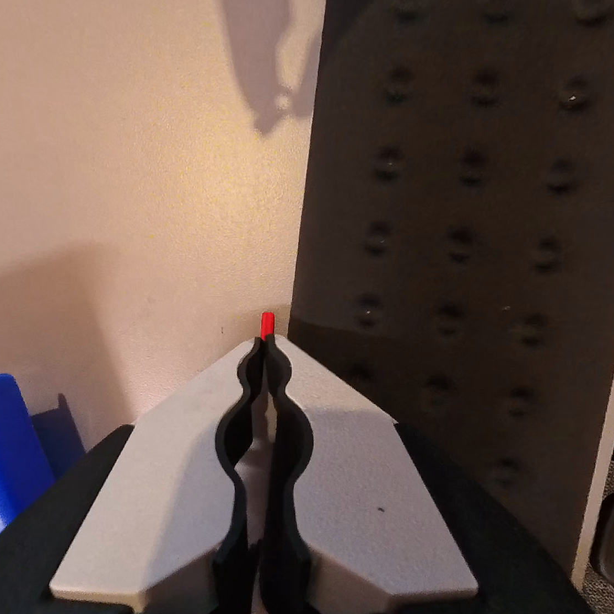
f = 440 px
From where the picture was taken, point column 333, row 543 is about six centimetres away.
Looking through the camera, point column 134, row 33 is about sixteen centimetres away.
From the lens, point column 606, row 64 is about fourteen centimetres away.
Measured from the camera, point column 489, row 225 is fourteen centimetres away.
